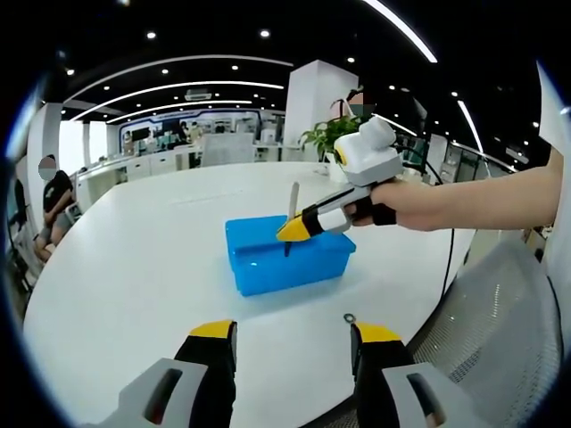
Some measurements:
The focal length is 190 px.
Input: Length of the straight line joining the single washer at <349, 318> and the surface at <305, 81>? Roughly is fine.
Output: about 364 centimetres
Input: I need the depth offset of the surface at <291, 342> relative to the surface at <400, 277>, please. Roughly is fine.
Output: about -10 centimetres
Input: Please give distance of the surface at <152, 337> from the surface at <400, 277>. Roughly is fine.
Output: about 38 centimetres
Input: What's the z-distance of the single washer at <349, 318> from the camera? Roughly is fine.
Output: about 21 centimetres
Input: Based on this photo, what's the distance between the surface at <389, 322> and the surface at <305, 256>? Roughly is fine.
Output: about 14 centimetres
